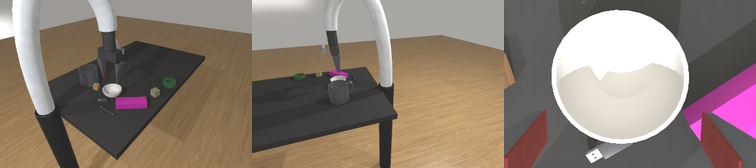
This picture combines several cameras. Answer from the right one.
1. Say the move that gets the fingers lined up with the bowl at x=620, y=77.
0.4 cm left, 0.1 cm up
2. What's the forward offset of the bowl at x=620, y=77 from the fingertips along the tool axis?
A) 8.2 cm
B) 4.7 cm
A
